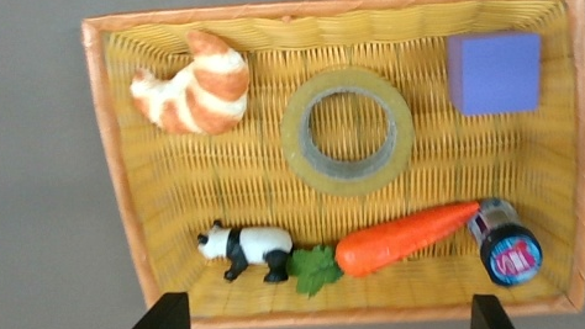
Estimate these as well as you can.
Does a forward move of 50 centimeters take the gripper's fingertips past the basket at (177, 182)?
Yes.
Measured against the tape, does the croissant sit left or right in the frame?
Left.
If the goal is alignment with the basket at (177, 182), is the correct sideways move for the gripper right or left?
Left.
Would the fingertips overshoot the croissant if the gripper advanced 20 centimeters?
No.
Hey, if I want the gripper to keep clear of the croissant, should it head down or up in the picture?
Down.
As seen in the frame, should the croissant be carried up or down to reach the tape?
Down.
